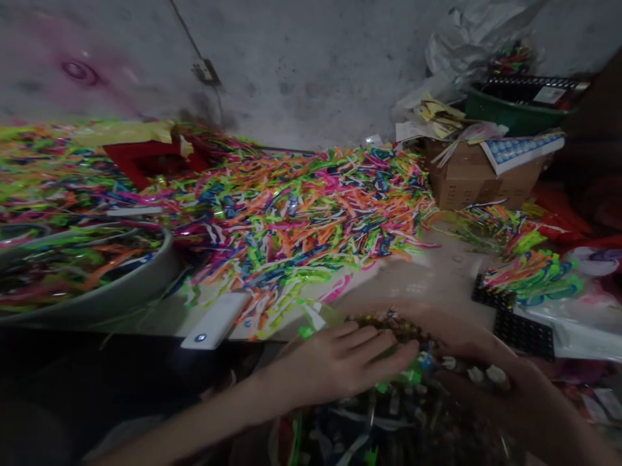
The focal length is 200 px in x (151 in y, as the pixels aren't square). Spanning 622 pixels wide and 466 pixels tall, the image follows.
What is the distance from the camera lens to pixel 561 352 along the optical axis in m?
0.283

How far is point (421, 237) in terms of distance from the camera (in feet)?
2.240

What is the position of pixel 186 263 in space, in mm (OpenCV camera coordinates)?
(-358, 126, 773)

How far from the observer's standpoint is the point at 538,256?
0.311 m

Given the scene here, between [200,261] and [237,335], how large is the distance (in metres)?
0.347

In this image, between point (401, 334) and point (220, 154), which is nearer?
point (401, 334)

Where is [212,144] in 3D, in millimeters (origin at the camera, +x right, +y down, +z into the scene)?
(-473, -610, 1263)

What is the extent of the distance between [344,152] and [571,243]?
0.940 m

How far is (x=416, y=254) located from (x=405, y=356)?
0.493 metres

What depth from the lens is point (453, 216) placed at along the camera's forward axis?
0.723 meters

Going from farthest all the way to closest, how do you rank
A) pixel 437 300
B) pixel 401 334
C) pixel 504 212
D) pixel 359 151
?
pixel 359 151 → pixel 504 212 → pixel 437 300 → pixel 401 334

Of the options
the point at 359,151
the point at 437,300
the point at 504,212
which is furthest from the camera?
the point at 359,151

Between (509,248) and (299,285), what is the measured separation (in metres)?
0.679

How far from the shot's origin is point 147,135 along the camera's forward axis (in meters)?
0.955

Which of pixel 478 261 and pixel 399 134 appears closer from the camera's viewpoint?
pixel 478 261

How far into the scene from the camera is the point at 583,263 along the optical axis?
0.913 ft

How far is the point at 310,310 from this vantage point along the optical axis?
0.234 meters

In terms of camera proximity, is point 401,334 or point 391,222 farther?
point 391,222

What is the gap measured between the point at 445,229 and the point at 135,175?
4.330 ft

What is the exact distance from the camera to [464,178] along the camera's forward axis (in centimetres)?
62.9

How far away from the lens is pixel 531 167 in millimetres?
507

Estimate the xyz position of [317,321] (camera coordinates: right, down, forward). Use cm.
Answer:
(0.8, 12.4, 22.5)

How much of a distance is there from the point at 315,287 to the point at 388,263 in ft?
0.759
